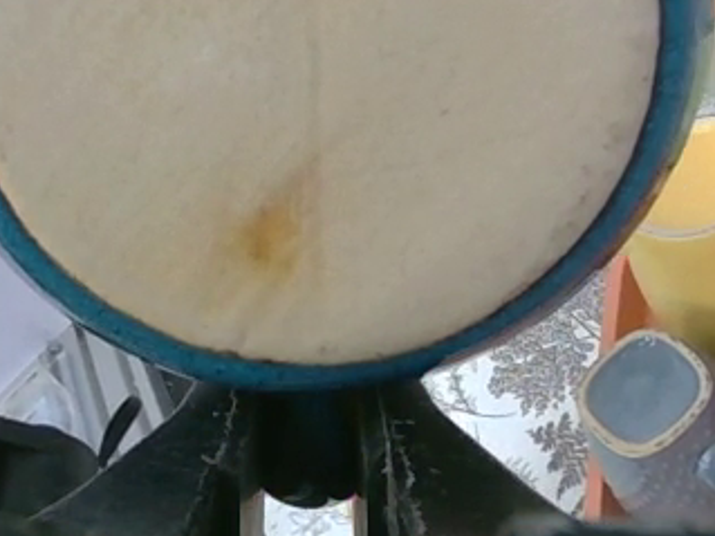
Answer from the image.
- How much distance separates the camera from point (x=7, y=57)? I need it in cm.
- 8.4 cm.
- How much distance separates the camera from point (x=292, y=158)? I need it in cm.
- 8.8 cm.
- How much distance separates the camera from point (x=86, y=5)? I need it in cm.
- 8.2 cm.
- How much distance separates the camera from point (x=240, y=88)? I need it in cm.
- 8.6 cm.
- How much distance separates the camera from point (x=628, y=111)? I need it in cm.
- 8.9 cm.
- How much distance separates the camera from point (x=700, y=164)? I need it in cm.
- 34.6 cm.
